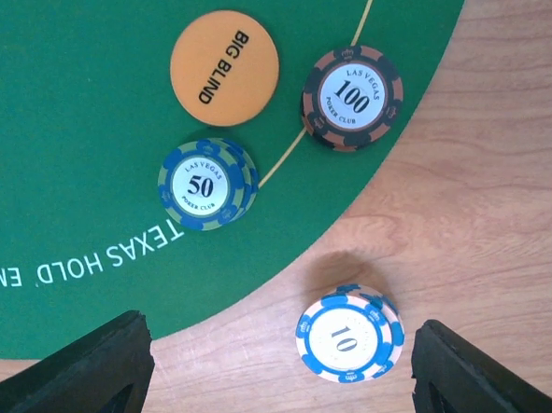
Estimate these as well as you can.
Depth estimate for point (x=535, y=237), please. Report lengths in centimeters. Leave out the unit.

15.6

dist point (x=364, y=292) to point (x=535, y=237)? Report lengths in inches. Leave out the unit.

3.1

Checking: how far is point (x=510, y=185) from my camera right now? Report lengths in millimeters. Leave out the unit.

155

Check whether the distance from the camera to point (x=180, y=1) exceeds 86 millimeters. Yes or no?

Yes

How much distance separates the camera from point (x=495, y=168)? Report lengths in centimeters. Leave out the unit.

15.5

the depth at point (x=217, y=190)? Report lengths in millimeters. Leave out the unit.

162

